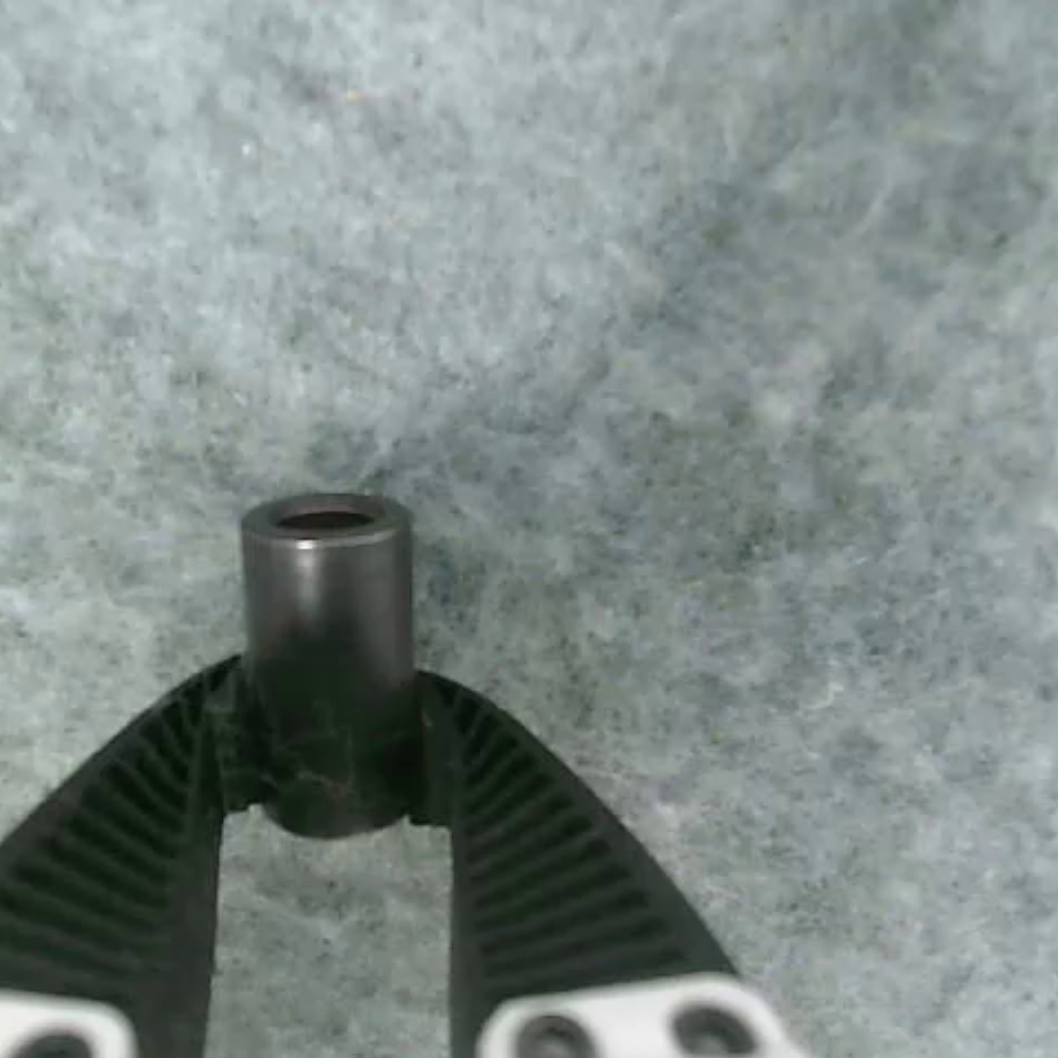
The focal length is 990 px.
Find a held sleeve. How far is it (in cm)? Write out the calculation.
Location: (326, 609)
Opposite edges: (323, 493), (339, 836)
Apparent span = sqrt((339 - 323)^2 + (836 - 493)^2) = 343 px
True span ≈ 3.8 cm
Depth = focal length * true span / apparent span = 990 * 3.8 / 343 = 11.0 cm
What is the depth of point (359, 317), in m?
0.12
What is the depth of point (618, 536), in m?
0.13
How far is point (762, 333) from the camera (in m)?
0.12
